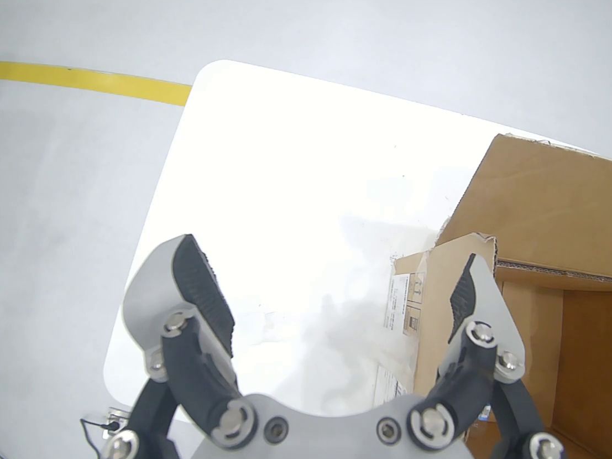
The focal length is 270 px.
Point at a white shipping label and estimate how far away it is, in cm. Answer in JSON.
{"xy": [395, 317], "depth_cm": 38.0}
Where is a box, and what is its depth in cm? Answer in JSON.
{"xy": [591, 248], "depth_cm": 24.0}
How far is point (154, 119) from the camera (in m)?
1.063
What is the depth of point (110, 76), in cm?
108.7
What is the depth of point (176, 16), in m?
1.130
